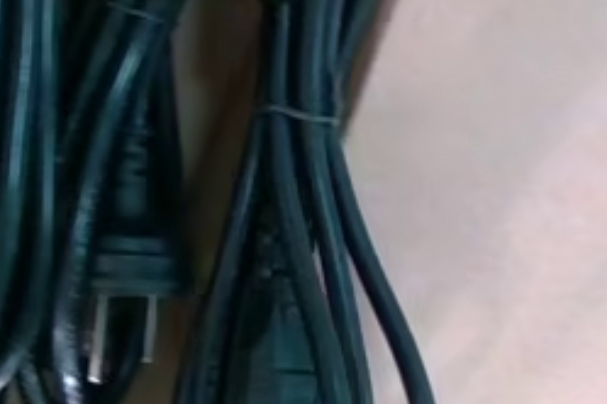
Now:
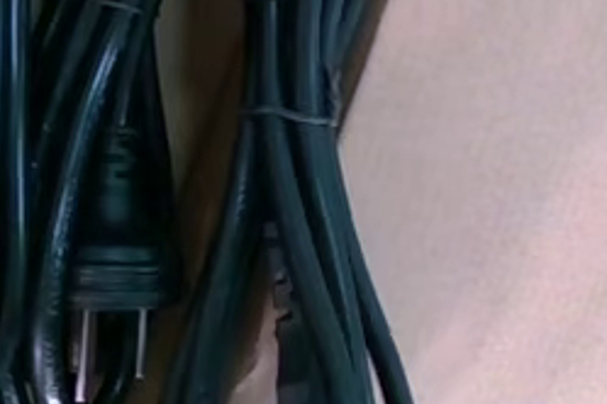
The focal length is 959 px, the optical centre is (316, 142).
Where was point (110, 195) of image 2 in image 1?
[127, 190]
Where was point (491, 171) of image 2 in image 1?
[480, 179]
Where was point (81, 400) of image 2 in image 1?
[95, 380]
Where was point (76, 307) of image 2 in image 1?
[94, 292]
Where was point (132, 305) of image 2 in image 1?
[144, 292]
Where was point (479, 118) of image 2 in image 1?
[470, 128]
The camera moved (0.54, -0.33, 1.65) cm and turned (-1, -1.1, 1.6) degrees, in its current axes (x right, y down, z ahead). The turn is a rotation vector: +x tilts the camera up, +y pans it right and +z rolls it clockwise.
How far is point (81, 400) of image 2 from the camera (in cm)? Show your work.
Same point in image 1: (95, 380)
Lens distortion: small
With the camera's turn undone = (95, 380) rotated by (1, 1.1, -1.6) degrees = (122, 367)
Parallax in x = 122 - 81 = 41 px
Pixels from centre = 122 - 316 = -194 px
Depth = (focal length * move right - pixels from centre * move ahead) / parallax = (959 * 0.54 - (-194) * 1.65) / 41 = (517.86 - (-320.1)) / 41 = 837.96 / 41 = 20.4 cm
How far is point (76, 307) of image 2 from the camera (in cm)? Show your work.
Same point in image 1: (94, 292)
Lens distortion: small
With the camera's turn undone = (94, 292) rotated by (1, 1.1, -1.6) degrees = (118, 280)
Parallax in x = 118 - 76 = 42 px
Pixels from centre = 118 - 316 = -198 px
Depth = (focal length * move right - pixels from centre * move ahead) / parallax = (959 * 0.54 - (-198) * 1.65) / 42 = (517.86 - (-326.7)) / 42 = 844.56 / 42 = 20.1 cm
